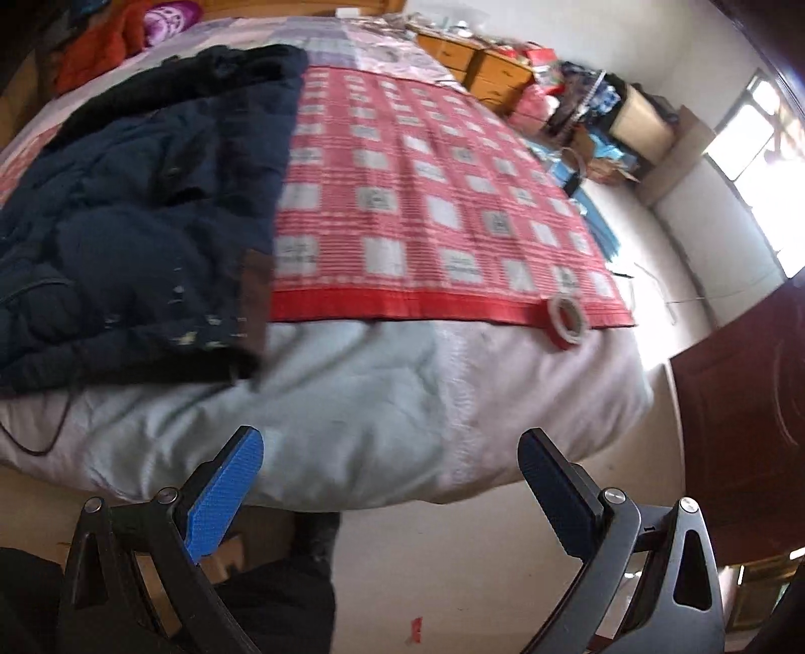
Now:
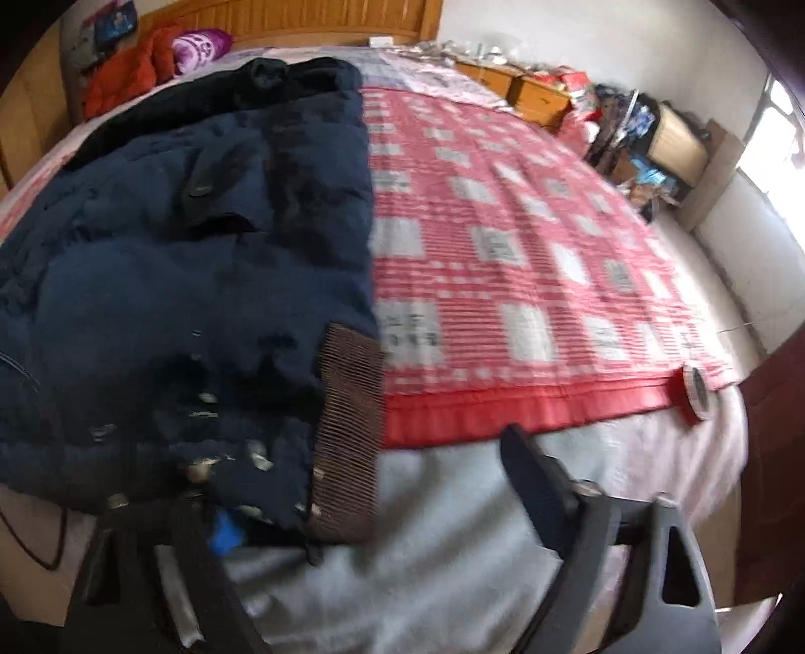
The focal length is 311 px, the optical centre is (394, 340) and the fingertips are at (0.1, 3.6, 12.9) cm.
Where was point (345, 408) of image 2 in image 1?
[251, 289]
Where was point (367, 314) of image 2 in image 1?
[268, 243]
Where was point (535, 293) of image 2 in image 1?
[398, 231]
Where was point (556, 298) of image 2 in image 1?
[417, 235]
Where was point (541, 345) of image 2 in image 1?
[392, 265]
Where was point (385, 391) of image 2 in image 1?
[276, 287]
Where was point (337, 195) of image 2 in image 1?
[258, 172]
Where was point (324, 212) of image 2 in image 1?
[248, 184]
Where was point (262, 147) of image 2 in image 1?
[215, 136]
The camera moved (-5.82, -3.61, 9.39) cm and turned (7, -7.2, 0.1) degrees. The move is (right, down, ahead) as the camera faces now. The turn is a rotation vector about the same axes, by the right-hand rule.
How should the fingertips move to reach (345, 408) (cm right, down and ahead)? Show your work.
Same point in image 1: (251, 289)
Lens distortion: too large to triangulate
Depth ≈ 12.6 cm
Right of the camera = (x − centre x) × depth ÷ focal length = (345 − 394) × 12.6 ÷ 311 = -2.0 cm
Down from the camera = (y − centre y) × depth ÷ focal length = (408 − 340) × 12.6 ÷ 311 = 2.8 cm
From the fingertips = (right, down, depth) − fingertips = (-2.0, 2.8, 12.6) − (0.1, 3.6, 12.9) = (-2.1, -0.8, -0.3) cm
Between the fingers? maybe
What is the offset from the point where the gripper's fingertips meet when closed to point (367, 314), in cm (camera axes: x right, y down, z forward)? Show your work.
Same point in image 1: (268, 243)
Lens distortion: too large to triangulate
Depth ≈ 15.8 cm
Right of the camera = (x − centre x) × depth ÷ focal length = (367 − 394) × 15.8 ÷ 311 = -1.4 cm
Down from the camera = (y − centre y) × depth ÷ focal length = (314 − 340) × 15.8 ÷ 311 = -1.3 cm
From the fingertips = (right, down, depth) − fingertips = (-1.4, -1.3, 15.8) − (0.1, 3.6, 12.9) = (-1.5, -4.9, 2.9) cm
Between the fingers? no
